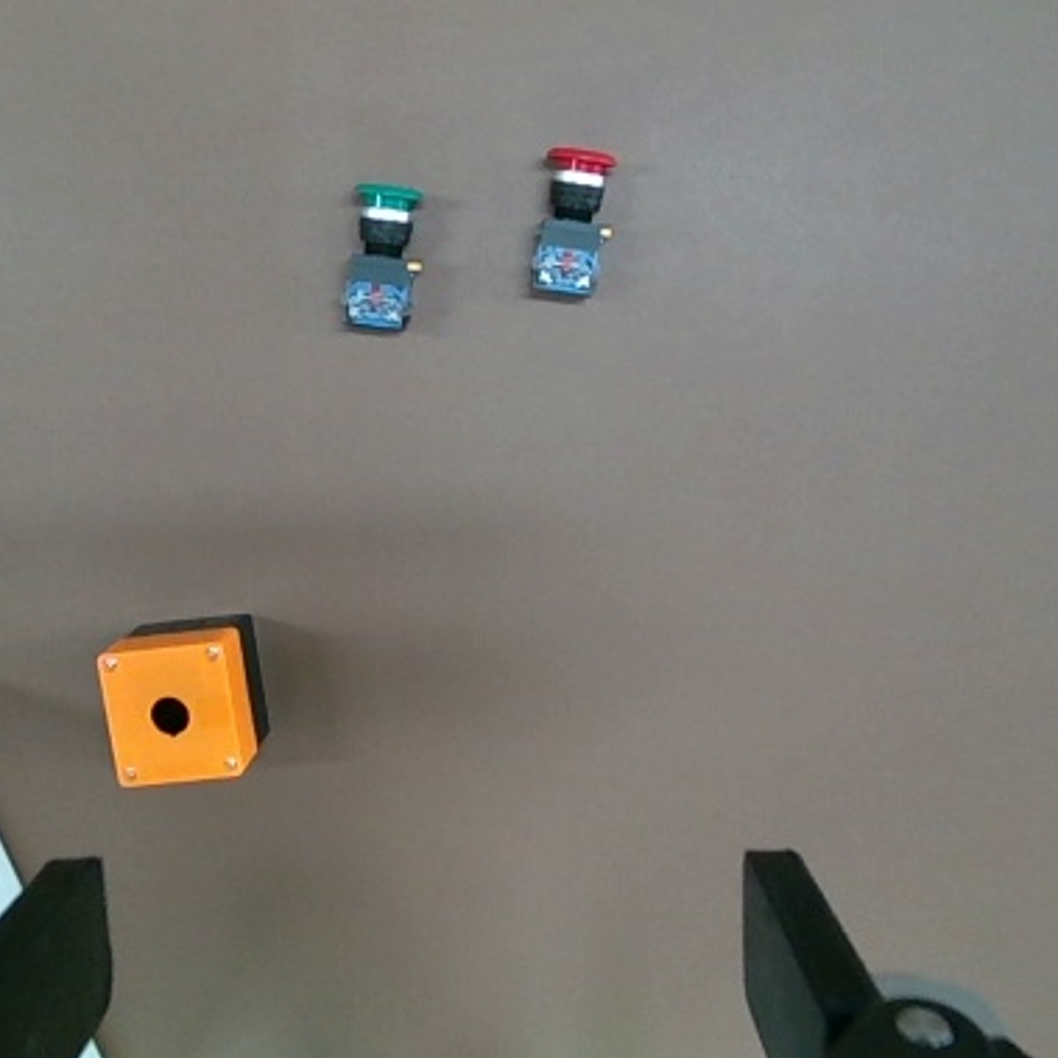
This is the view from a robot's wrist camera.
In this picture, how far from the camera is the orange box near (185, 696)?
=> around 60.0 centimeters
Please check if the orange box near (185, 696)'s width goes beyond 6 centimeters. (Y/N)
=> Y
